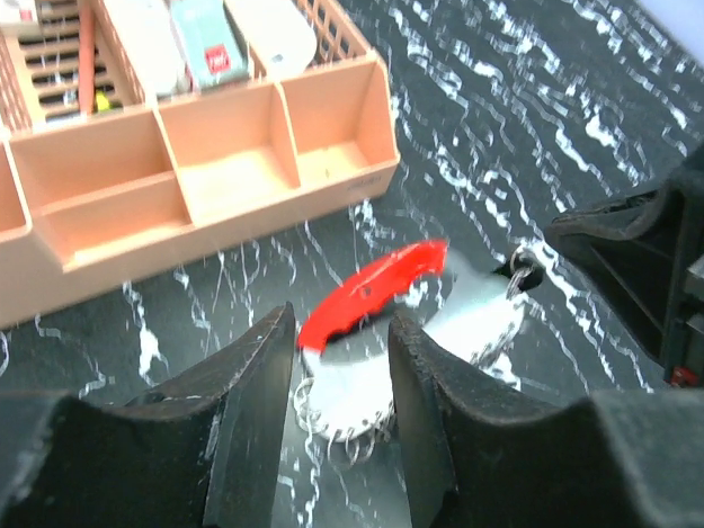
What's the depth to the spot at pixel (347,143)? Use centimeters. 39.3 cm.
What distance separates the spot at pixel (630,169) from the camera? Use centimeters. 45.5 cm.
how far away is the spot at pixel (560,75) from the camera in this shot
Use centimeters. 50.5 cm.
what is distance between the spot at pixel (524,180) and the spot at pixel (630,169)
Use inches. 5.1 in.
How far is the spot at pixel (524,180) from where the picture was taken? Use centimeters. 41.9 cm.
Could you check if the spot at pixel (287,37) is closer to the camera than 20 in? Yes.
